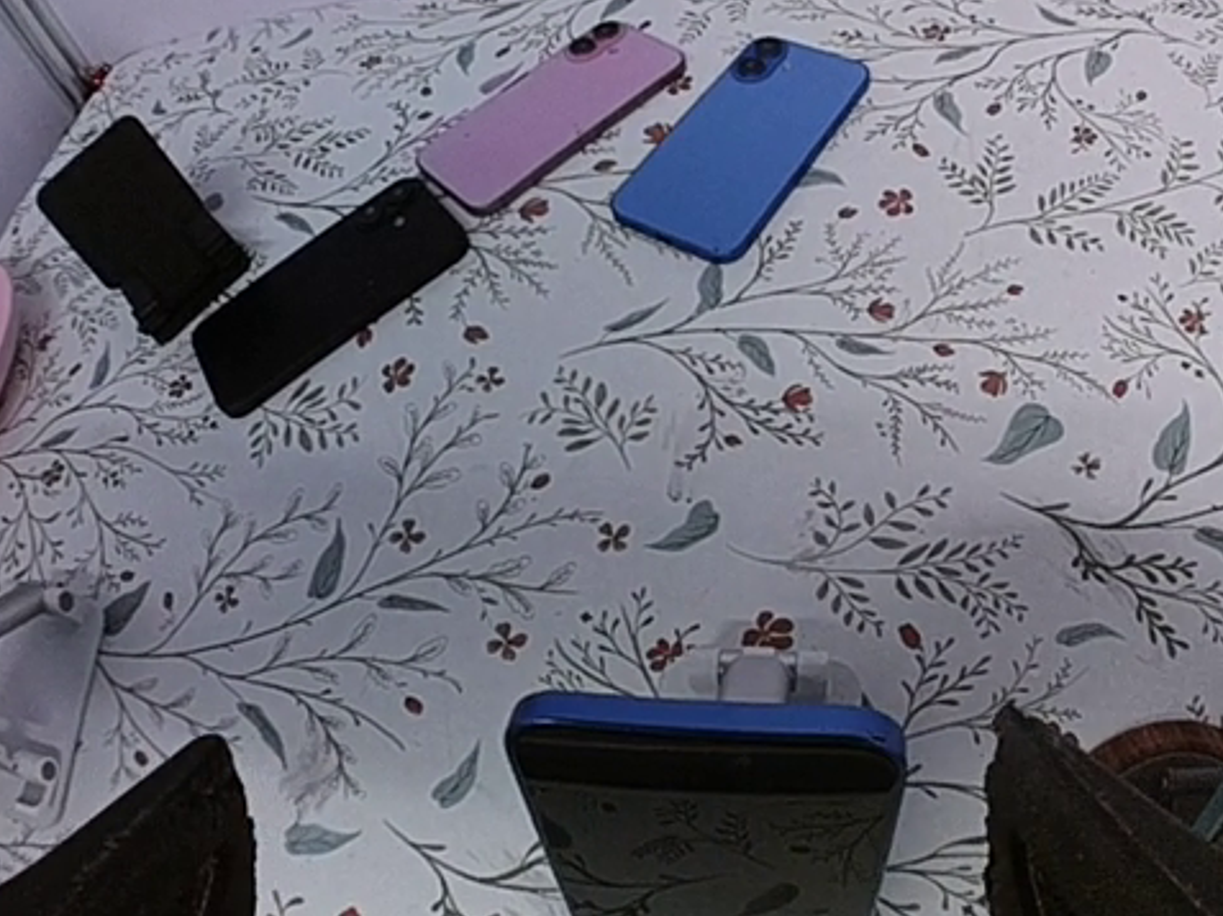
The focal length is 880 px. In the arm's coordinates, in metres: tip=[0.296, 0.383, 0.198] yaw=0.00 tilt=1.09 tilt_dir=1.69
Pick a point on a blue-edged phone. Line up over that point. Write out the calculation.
Blue-edged phone: at (708, 191)
Where the gripper would land: (693, 824)
Offset right in the image ~ 0.007 m
Offset up in the image ~ 0.274 m
Image right, in the arm's axes = (cos(yaw), sin(yaw)) = (cos(0.00), sin(0.00)) = (1.000, 0.000)
Image up, in the arm's axes = (-sin(yaw), cos(yaw)) = (0.000, 1.000)
Move = offset right * image right + offset up * image up = 0.007 * (1.000, 0.000) + 0.274 * (0.000, 1.000) = (0.007, 0.274) m
New position = tip + move = (0.296, 0.383) + (0.007, 0.274) = (0.303, 0.657) m
Distance to move = sqrt(0.007**2 + 0.274**2) = 0.274 m
Lined up to begin with (within 0.02 m)? 0.274 >= 0.02, so no
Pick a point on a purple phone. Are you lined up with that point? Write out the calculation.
Purple phone: at (496, 147)
Where the gripper would land: (693, 824)
Offset right in the image ~ -0.099 m
Offset up in the image ~ 0.332 m
Image right, in the arm's axes = (cos(yaw), sin(yaw)) = (cos(0.00), sin(0.00)) = (1.000, 0.000)
Image up, in the arm's axes = (-sin(yaw), cos(yaw)) = (0.000, 1.000)
Move = offset right * image right + offset up * image up = -0.099 * (1.000, 0.000) + 0.332 * (0.000, 1.000) = (-0.099, 0.332) m
New position = tip + move = (0.296, 0.383) + (-0.099, 0.332) = (0.197, 0.715) m
Distance to move = sqrt((-0.099)**2 + 0.332**2) = 0.346 m
Lined up (within 0.02 m)? 0.346 >= 0.02, so no
